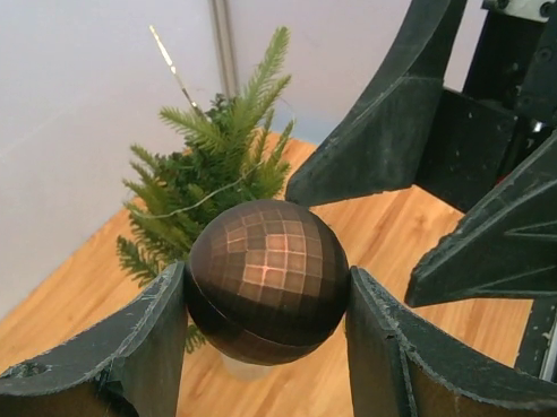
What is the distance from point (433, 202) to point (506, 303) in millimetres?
226

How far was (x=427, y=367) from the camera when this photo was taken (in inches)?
3.02

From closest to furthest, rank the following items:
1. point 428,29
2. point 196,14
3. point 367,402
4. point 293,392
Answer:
1. point 367,402
2. point 428,29
3. point 293,392
4. point 196,14

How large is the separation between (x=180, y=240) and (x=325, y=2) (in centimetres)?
58.7

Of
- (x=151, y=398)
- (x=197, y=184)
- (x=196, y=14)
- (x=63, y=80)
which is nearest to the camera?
(x=151, y=398)

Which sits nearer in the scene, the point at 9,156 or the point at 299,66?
the point at 9,156

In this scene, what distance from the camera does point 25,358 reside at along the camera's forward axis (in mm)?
712

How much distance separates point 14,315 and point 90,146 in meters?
0.30

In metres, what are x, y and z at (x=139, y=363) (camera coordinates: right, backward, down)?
(-0.024, -0.082, 0.026)

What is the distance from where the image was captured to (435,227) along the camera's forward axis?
84.4 centimetres

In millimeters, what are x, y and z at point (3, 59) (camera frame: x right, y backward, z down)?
(-362, -640, -197)

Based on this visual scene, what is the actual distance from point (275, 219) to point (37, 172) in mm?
710

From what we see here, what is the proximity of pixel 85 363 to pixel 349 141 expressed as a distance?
153 millimetres

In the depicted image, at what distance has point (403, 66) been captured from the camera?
0.21 meters

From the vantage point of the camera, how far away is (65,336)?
73.6 cm

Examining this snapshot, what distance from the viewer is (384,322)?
0.10 metres

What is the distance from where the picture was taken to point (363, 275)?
13.4 cm

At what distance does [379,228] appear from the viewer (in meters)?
0.85

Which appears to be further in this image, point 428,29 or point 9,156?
point 9,156

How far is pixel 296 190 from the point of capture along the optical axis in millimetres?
204

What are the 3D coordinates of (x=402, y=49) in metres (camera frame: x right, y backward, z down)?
(0.053, -0.212, -0.069)

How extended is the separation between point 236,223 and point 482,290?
0.298 ft

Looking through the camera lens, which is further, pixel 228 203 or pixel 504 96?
pixel 228 203
